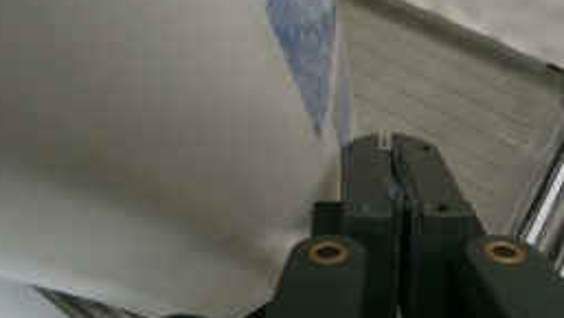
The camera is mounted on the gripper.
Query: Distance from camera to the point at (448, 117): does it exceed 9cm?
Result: Yes.
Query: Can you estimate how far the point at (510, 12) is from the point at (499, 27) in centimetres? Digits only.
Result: 0.9
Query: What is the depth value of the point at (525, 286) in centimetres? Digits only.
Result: 6.0
